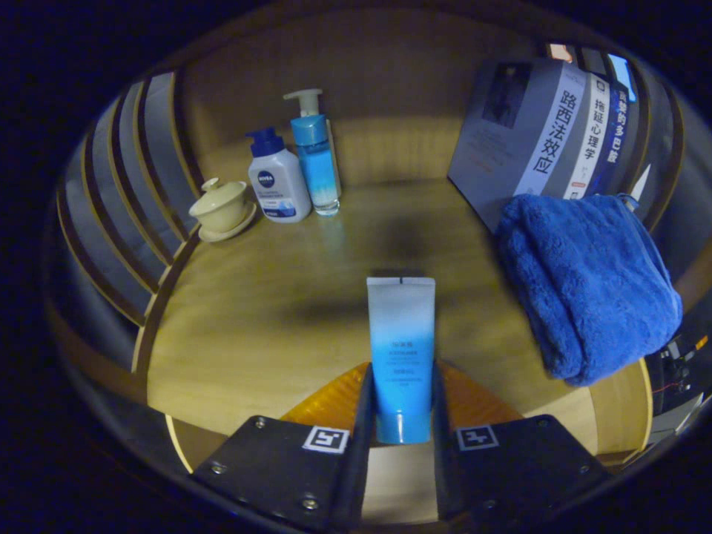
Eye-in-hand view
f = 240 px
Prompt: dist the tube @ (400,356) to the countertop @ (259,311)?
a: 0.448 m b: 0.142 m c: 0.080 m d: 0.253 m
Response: b

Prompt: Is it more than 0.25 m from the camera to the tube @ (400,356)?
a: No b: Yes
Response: a

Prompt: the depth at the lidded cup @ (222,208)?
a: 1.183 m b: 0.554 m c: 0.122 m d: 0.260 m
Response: d

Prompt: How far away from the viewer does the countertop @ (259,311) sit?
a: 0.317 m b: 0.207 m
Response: b

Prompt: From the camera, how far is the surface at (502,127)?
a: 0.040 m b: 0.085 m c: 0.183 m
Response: c

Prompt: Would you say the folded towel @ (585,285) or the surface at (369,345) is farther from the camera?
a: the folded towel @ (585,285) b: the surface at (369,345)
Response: b

